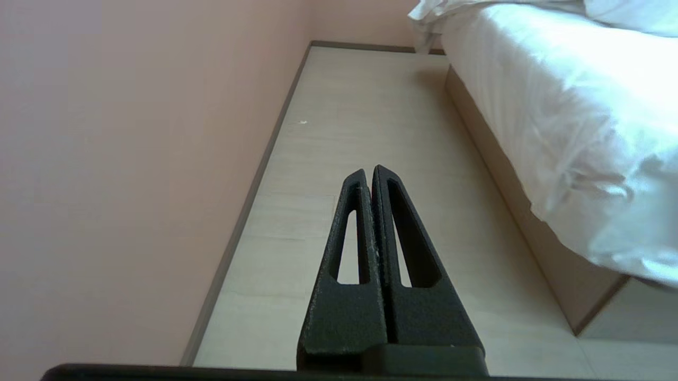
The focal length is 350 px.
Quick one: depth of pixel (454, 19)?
It's roughly 1.454 meters from the lens.

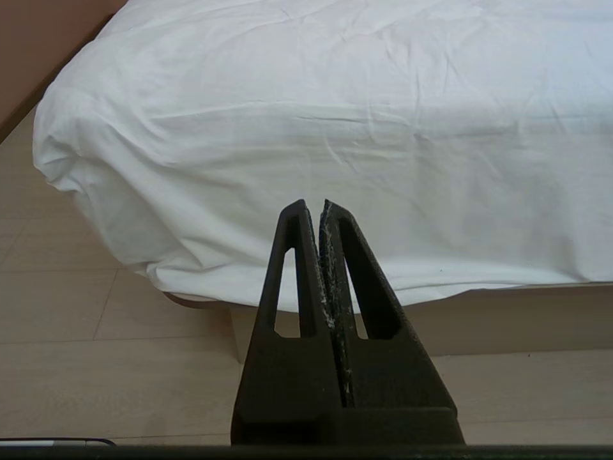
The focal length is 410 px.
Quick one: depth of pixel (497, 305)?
It's roughly 0.716 meters from the lens.

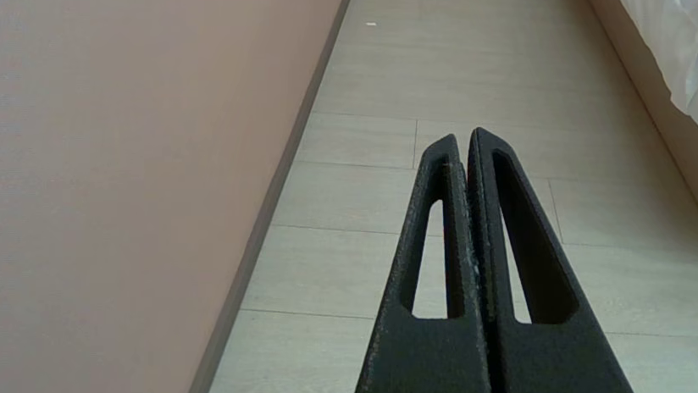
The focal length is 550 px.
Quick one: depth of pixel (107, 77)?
It's roughly 0.520 meters from the lens.

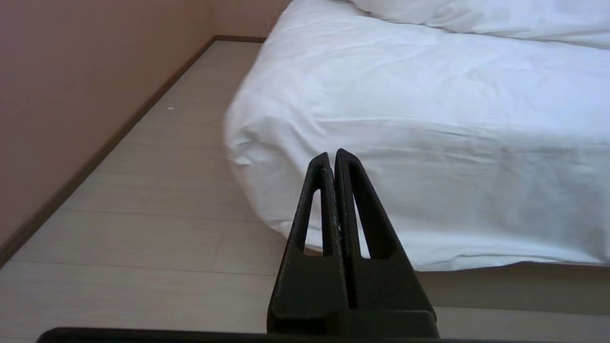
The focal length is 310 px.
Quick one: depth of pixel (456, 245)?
It's roughly 0.548 meters from the lens.

